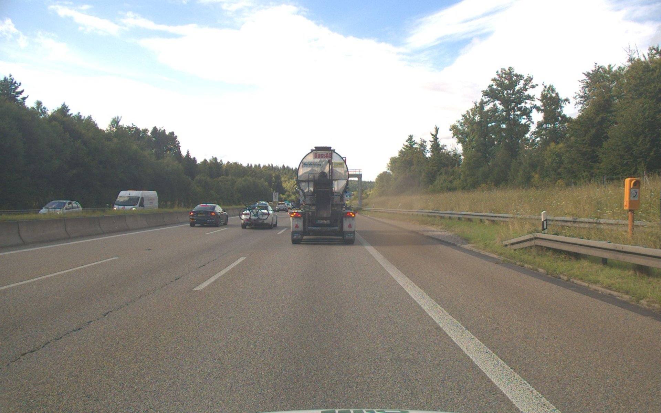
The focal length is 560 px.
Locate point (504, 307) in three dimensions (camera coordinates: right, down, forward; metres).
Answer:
(2.49, 1.48, 8.24)

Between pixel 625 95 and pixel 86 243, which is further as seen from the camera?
pixel 625 95

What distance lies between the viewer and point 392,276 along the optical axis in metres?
11.8

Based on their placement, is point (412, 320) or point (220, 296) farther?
point (220, 296)

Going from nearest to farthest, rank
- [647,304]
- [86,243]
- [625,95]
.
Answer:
[647,304], [86,243], [625,95]

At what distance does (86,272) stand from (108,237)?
12.8 meters

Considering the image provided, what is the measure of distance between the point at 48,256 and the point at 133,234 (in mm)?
10669

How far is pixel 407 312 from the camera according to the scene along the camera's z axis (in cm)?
791

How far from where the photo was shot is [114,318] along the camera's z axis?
7.45 meters

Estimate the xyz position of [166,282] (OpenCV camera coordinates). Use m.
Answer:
(-3.27, 1.47, 10.76)

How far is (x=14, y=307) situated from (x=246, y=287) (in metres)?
3.68

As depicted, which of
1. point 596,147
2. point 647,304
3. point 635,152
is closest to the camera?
point 647,304

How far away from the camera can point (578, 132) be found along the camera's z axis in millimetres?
74896

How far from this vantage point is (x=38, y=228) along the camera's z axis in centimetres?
2088

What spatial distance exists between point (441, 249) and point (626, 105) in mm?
57905

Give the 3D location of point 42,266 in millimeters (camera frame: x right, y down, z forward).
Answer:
(-6998, 1446, 13239)

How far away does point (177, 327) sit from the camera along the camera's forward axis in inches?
270

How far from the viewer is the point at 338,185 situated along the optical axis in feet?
69.5

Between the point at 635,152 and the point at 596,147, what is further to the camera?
the point at 596,147

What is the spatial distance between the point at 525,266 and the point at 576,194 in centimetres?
1583

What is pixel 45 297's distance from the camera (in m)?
9.12

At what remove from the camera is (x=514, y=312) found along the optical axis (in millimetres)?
7937

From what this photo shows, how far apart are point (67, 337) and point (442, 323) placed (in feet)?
14.8
